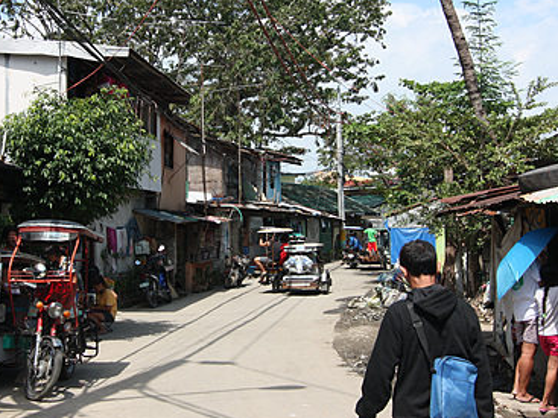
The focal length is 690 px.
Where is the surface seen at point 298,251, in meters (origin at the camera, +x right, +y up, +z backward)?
(0.70, -1.54, -25.43)

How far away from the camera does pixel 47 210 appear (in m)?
13.6

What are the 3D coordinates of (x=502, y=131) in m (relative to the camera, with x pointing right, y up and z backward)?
(4.50, 1.58, -14.43)

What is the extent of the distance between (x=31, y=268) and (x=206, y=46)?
2718 cm

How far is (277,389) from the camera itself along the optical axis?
9.41 m

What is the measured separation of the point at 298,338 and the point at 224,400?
5906 mm

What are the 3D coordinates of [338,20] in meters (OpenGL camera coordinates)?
(3.10, 9.94, -36.59)

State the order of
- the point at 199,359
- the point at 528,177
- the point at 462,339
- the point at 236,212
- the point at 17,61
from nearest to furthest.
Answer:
1. the point at 462,339
2. the point at 528,177
3. the point at 199,359
4. the point at 17,61
5. the point at 236,212

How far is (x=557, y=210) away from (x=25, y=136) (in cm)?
940

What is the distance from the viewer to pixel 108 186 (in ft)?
44.5

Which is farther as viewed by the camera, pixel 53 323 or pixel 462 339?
pixel 53 323

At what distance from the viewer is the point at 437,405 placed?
12.3 feet

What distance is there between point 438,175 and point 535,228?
6.61m

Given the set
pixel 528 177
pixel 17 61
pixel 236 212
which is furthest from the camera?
pixel 236 212

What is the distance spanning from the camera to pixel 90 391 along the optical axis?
29.9 feet

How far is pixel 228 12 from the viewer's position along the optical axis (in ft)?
116

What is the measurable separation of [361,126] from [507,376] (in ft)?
29.1

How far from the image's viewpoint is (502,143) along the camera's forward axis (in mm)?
14176

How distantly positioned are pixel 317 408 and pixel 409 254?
188 inches

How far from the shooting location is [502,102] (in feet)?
53.9

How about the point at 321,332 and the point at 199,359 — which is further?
the point at 321,332

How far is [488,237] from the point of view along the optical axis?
15354 mm

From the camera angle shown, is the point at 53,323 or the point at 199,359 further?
the point at 199,359
